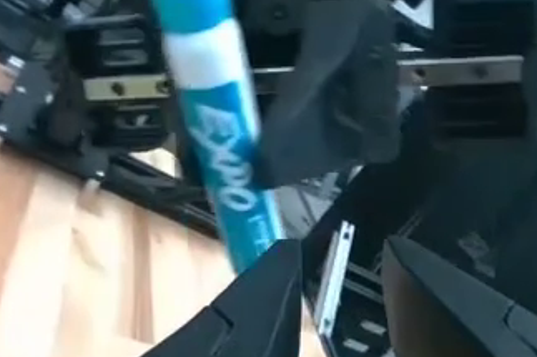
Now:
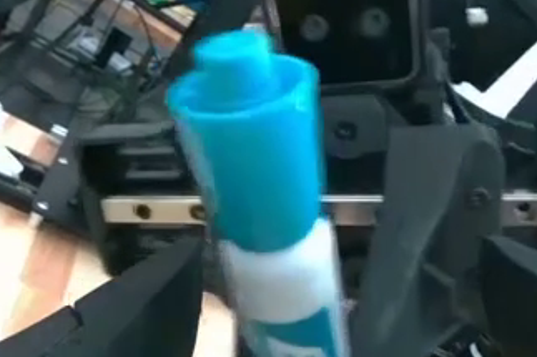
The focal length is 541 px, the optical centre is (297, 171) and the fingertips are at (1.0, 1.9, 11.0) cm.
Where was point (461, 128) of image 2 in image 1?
out of view
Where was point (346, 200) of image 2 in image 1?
[278, 70]
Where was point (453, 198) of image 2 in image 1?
[354, 50]
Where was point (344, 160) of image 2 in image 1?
[276, 36]
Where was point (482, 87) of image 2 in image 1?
[413, 4]
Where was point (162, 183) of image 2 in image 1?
[133, 68]
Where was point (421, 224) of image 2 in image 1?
[325, 64]
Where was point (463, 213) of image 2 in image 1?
[366, 70]
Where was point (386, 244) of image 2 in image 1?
[295, 76]
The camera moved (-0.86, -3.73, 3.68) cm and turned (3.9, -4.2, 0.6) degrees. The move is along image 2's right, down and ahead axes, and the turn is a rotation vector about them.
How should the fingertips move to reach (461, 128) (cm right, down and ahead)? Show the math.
In image 1: out of view, so can't triangulate
Depth by eye: about 14.1 cm
Right of the camera = (x - centre x) * depth / focal length = (461 - 297) * 14.1 / 541 = 4.3 cm
Down from the camera = (y - centre y) * depth / focal length = (128 - 171) * 14.1 / 541 = -1.1 cm
Offset = (right, down, depth) - fingertips = (4.3, -1.1, 14.1) - (1.0, 1.9, 11.0) = (3.3, -3.0, 3.1) cm
Would the fingertips close on that exact spot? no
